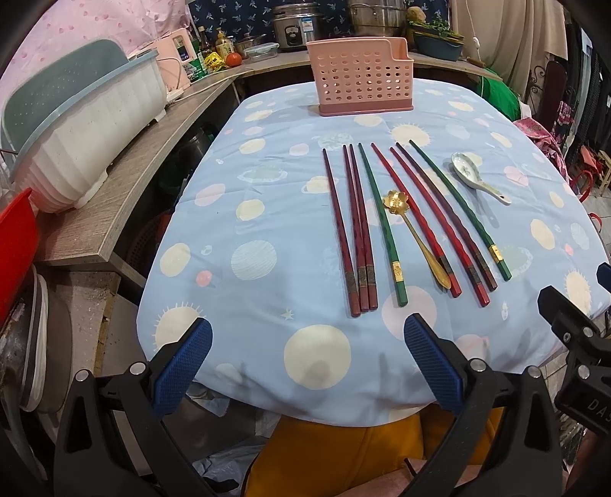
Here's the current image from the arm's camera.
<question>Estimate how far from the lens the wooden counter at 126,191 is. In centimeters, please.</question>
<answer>24.9</answer>
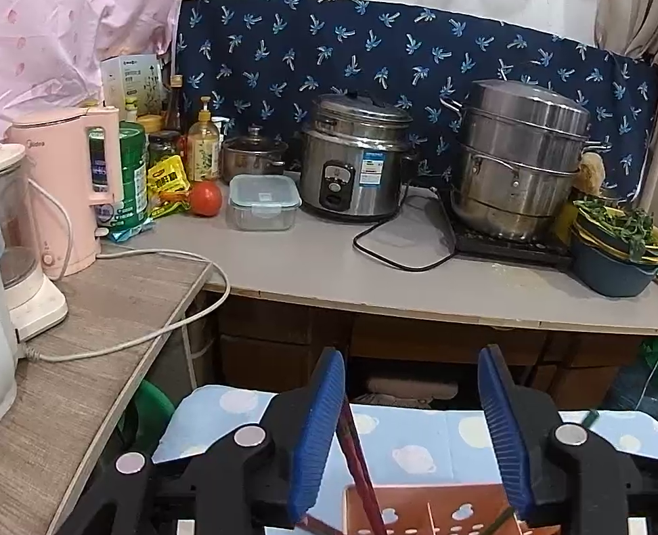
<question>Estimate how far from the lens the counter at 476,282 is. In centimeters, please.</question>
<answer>75.2</answer>
